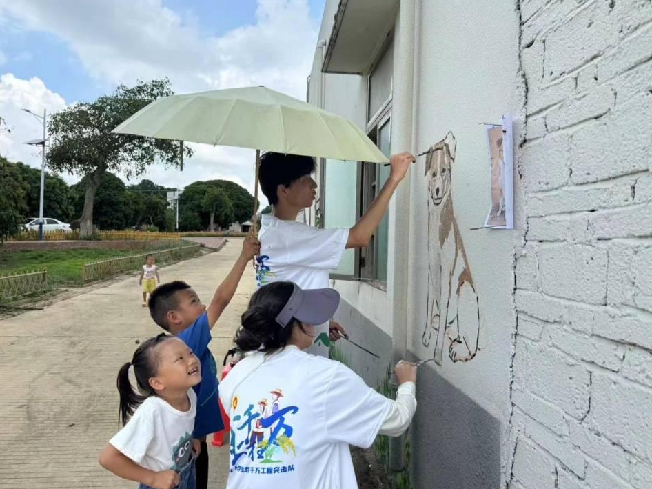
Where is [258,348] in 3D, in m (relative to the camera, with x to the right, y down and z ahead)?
(-0.23, 0.36, 1.84)

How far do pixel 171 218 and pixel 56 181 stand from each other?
18.9 meters

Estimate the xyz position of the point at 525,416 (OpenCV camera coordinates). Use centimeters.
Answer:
(62, 54, 165)

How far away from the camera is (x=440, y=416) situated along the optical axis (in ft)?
7.98

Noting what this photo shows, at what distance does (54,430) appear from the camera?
14.6ft

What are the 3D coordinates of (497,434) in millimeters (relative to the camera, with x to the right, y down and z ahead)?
(607, 671, 1875)

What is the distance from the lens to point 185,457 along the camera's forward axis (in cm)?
221

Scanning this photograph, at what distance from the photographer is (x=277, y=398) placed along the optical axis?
1.66 meters

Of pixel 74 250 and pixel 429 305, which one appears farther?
pixel 74 250

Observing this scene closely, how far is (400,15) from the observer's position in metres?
2.99

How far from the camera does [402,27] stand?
2.94 m

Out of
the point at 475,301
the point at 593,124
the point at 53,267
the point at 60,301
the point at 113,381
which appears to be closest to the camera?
the point at 593,124

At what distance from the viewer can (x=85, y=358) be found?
6825mm

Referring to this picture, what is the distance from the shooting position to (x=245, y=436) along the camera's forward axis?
1.69m

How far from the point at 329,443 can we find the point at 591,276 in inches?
36.3

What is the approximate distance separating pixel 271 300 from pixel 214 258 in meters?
25.7

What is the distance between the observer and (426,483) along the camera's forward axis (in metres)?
2.64

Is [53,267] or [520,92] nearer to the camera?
[520,92]

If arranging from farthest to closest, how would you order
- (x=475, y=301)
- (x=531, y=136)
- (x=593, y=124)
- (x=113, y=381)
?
(x=113, y=381) → (x=475, y=301) → (x=531, y=136) → (x=593, y=124)

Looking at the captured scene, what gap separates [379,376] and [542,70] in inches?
106

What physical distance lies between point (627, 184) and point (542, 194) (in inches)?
13.8

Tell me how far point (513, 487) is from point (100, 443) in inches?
138
